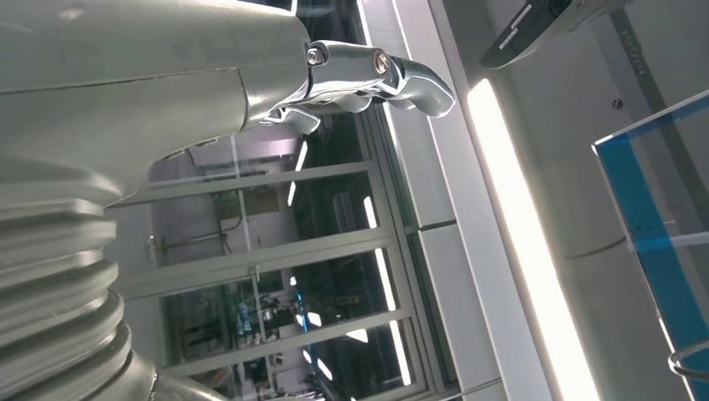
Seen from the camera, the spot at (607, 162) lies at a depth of 131.0 cm.
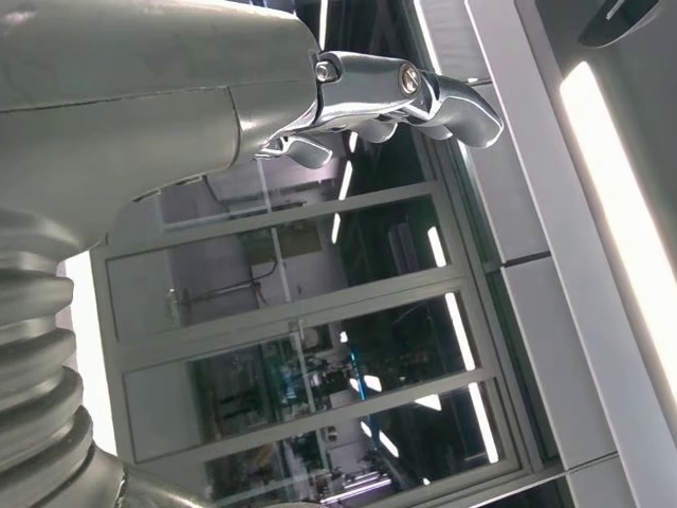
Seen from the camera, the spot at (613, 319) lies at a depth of 218.7 cm.
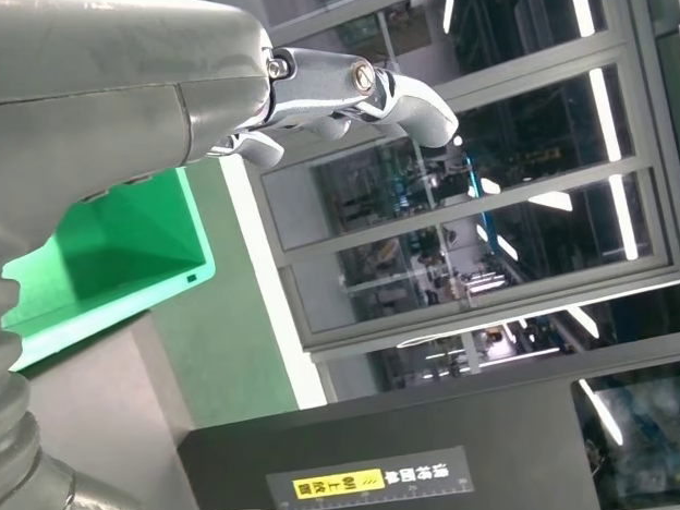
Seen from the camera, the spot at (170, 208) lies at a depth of 49.7 cm.
